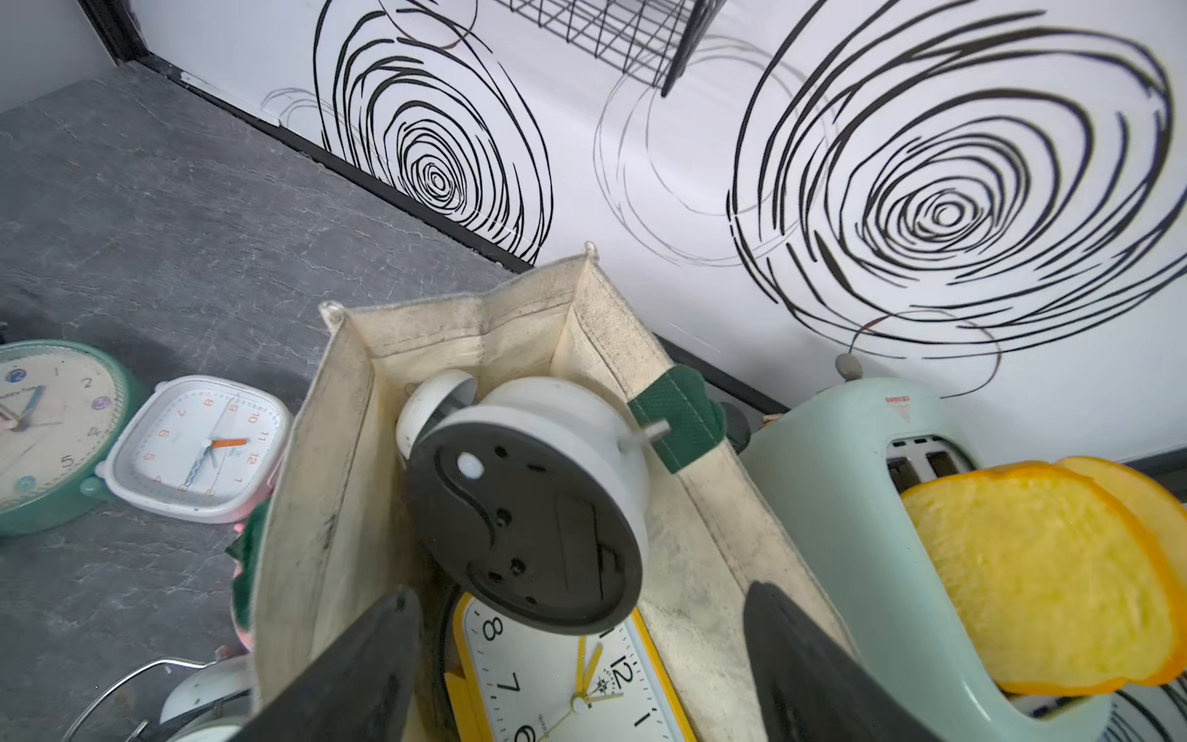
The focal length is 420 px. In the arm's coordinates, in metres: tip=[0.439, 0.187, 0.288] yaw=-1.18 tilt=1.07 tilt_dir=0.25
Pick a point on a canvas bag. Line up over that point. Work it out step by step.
Canvas bag: at (514, 321)
Spot straight below the gripper: (508, 639)
Gap right in the picture ~ -0.022 m
Gap up in the picture ~ 0.120 m
Picture right, in the arm's axes = (cos(yaw), sin(yaw)) = (cos(-1.18), sin(-1.18)) = (0.381, -0.925)
Picture up, in the arm's axes = (-sin(yaw), cos(yaw)) = (0.925, 0.381)
Move = gap right * picture right + gap up * picture up = -0.022 * (0.381, -0.925) + 0.120 * (0.925, 0.381) = (0.103, 0.066) m
Goal = tip + move = (0.439, 0.187) + (0.103, 0.066) = (0.542, 0.253) m
Length of the move = sqrt(0.103**2 + 0.066**2) = 0.122 m
Lined up before moving (within 0.02 m)? 0.122 >= 0.02, so no
